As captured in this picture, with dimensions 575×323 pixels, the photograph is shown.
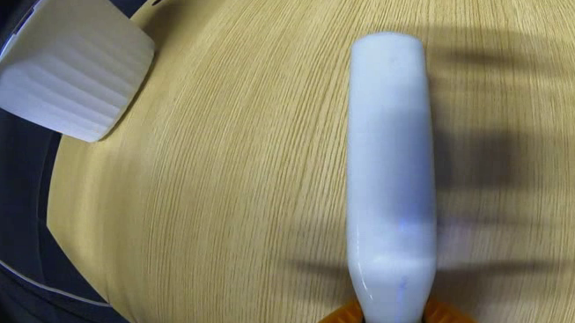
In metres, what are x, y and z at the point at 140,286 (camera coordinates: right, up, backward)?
(-0.156, -0.126, -0.233)

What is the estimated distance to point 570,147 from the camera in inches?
4.20

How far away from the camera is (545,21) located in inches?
5.16

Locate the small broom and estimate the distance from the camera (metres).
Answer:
[390, 178], 0.096 metres

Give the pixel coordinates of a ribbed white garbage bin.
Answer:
(69, 71)

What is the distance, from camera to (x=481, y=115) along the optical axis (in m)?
0.14

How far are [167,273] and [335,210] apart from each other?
6.37 inches

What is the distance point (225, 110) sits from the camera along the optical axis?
0.23m

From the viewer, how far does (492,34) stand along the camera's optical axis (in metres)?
0.15

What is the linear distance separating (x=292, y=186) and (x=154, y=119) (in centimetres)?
19.1

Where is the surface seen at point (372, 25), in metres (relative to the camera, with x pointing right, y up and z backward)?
(0.056, 0.120, -0.194)

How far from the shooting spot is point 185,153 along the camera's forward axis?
23.8cm

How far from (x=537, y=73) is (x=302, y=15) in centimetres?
19.6

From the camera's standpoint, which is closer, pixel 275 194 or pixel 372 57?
pixel 372 57

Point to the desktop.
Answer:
(213,159)

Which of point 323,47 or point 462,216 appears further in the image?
point 323,47

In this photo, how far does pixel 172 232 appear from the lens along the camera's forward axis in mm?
222

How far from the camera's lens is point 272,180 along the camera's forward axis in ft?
0.62

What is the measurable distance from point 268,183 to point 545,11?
10.39 inches

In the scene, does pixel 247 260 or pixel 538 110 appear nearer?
pixel 538 110
